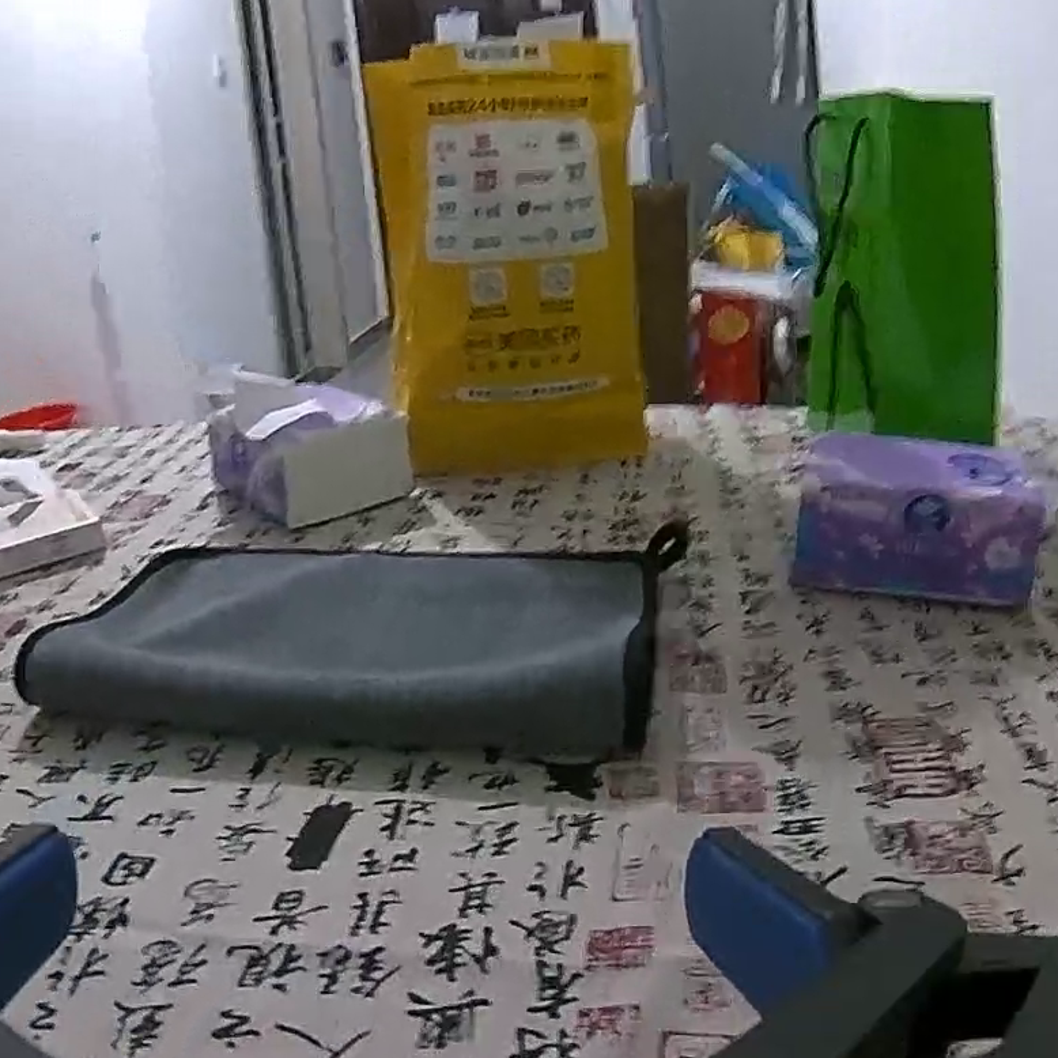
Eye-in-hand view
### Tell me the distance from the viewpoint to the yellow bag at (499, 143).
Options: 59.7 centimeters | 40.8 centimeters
59.7 centimeters

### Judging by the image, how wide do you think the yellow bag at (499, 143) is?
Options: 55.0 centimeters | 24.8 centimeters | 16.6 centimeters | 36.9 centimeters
16.6 centimeters

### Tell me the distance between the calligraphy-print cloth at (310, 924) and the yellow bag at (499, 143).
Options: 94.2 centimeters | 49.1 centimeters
49.1 centimeters

